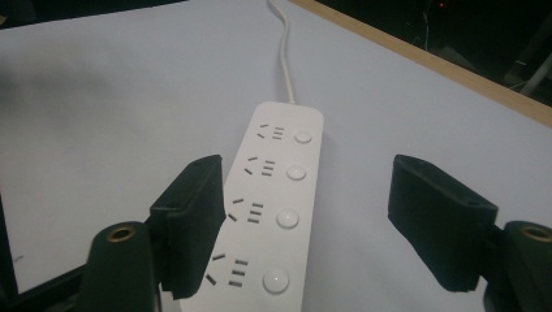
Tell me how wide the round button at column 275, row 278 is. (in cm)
1.4 centimeters
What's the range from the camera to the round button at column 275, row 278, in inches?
6.4 inches
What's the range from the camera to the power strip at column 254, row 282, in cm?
16.1 centimeters
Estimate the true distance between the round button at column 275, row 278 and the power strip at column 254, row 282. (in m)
0.012 meters
